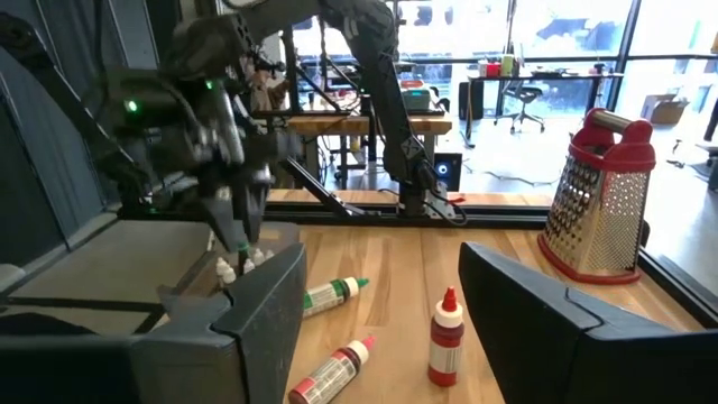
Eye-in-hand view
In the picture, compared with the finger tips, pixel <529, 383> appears lower.
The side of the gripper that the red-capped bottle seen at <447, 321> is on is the right.
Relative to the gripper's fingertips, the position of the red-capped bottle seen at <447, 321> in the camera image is lower.
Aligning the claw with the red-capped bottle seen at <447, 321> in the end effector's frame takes 80 millimetres right and 189 millimetres down.
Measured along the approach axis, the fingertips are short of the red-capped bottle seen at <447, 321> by 204 millimetres.
